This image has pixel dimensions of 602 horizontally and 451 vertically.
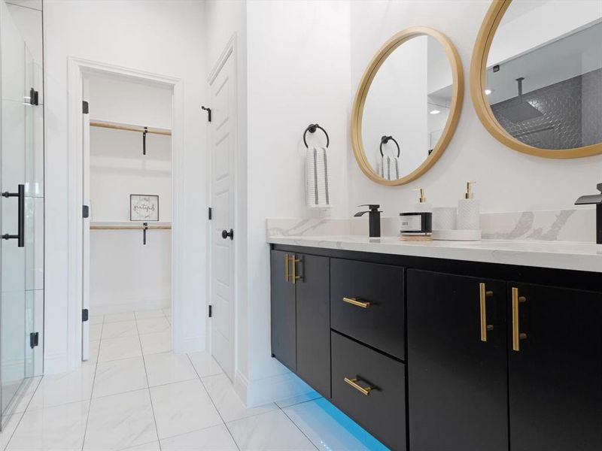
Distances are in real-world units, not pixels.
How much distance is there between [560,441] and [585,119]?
3.16 feet

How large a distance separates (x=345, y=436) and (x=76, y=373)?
1862mm

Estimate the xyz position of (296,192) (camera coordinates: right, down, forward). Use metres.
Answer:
(-0.02, -0.19, 2.00)

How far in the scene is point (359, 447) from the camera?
4.97 ft

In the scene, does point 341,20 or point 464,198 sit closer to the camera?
point 464,198

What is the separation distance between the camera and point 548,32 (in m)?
1.22

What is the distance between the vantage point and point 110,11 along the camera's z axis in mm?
2543

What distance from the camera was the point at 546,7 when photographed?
47.9 inches

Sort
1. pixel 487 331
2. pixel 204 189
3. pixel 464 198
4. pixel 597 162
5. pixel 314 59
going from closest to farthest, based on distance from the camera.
pixel 487 331
pixel 597 162
pixel 464 198
pixel 314 59
pixel 204 189

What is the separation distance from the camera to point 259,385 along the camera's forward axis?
1.88 metres

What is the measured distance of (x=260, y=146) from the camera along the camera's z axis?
1.90m

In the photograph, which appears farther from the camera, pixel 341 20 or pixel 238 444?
pixel 341 20

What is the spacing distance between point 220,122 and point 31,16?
4.59 ft

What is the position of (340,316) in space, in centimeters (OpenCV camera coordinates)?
(15, 36, 135)

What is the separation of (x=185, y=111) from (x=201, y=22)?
30.7 inches

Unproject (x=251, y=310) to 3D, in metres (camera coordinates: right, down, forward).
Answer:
(-0.27, 0.46, 1.88)

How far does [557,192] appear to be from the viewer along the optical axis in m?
1.17

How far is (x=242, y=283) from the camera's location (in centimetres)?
194

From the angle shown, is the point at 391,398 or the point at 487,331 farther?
the point at 391,398

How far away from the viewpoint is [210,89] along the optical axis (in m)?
2.71

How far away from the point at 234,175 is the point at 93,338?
2.13 metres

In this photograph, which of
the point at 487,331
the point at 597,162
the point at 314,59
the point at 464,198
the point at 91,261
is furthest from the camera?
the point at 91,261

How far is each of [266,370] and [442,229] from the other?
1200 millimetres
